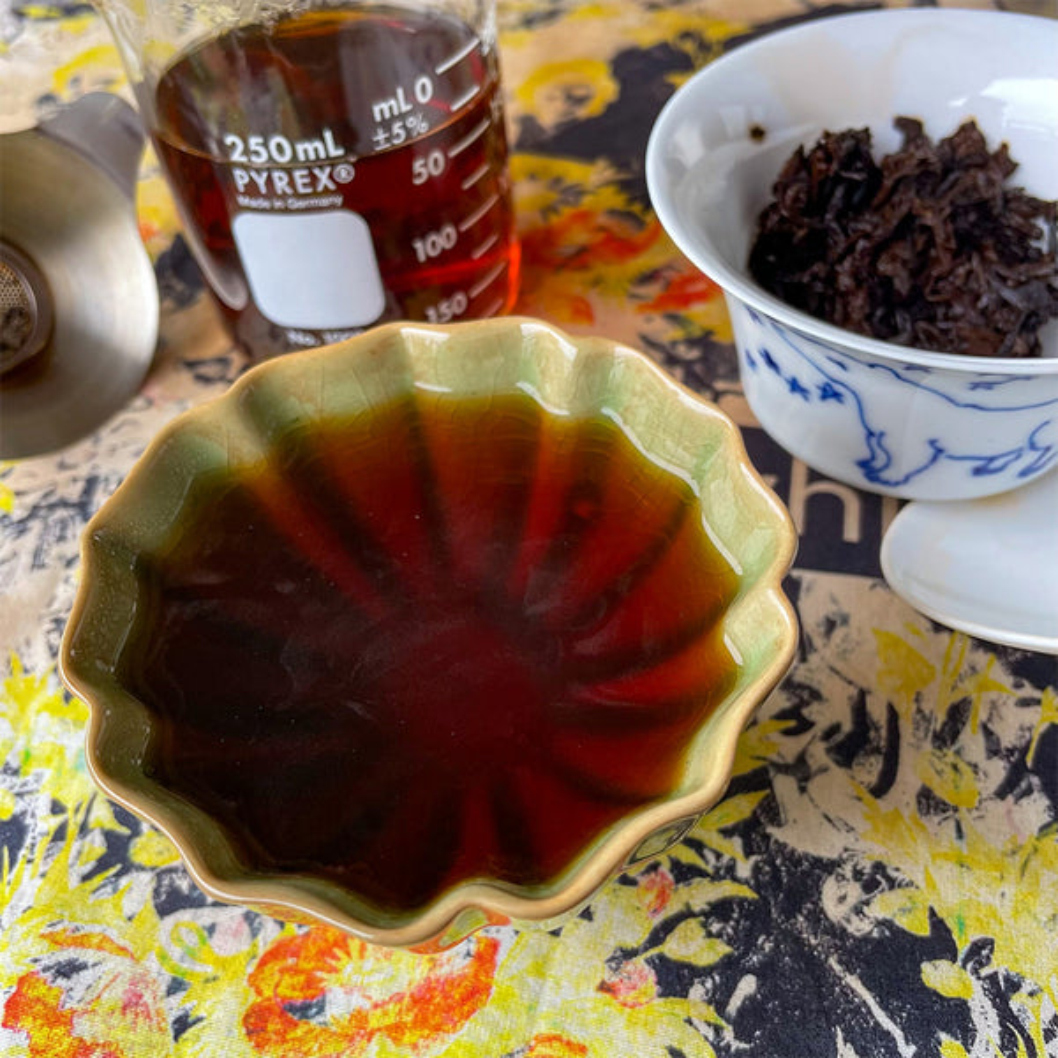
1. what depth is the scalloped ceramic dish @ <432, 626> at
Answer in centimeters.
approximately 24.1 cm
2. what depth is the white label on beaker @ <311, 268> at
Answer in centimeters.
approximately 26.2 cm
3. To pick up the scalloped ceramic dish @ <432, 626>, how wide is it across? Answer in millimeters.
approximately 102 mm
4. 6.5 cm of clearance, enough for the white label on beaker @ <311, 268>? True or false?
true
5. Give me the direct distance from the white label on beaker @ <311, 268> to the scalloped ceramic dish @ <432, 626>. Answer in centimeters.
approximately 6.3 cm
